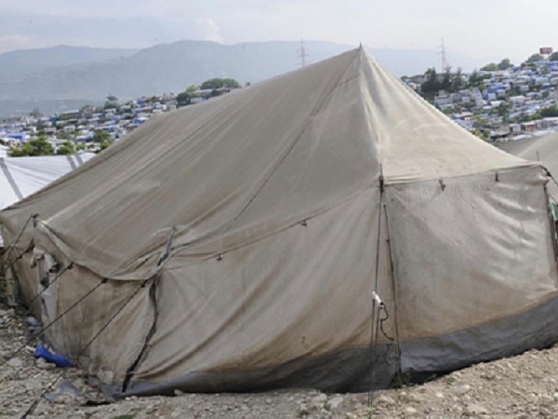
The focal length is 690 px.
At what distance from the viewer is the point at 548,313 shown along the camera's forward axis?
606 cm

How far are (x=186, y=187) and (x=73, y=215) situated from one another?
188 centimetres

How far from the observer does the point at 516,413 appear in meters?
4.46

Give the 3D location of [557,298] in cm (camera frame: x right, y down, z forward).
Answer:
(254, 81, 615)

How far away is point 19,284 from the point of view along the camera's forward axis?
1012cm

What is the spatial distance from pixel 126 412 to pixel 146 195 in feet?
9.56

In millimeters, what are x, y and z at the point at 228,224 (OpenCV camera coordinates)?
(-459, 139, 6252)

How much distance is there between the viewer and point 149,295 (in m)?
6.38

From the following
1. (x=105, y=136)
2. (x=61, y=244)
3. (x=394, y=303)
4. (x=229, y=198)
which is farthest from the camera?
(x=105, y=136)

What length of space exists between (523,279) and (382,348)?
1563mm

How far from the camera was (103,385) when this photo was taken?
254 inches

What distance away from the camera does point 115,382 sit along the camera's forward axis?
20.7 ft

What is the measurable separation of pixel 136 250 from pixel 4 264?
14.4ft

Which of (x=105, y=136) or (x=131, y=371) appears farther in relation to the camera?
(x=105, y=136)

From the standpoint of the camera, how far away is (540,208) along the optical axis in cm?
626

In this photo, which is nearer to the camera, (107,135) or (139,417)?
(139,417)

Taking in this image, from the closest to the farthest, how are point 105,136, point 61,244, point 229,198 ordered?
point 229,198 < point 61,244 < point 105,136

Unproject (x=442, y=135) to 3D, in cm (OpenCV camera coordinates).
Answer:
(159, -72, 661)

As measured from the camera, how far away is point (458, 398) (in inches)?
188

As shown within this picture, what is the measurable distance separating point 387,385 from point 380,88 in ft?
9.92

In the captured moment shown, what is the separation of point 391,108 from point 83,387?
13.3 feet

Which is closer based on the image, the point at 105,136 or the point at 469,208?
the point at 469,208

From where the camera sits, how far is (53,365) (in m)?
7.63
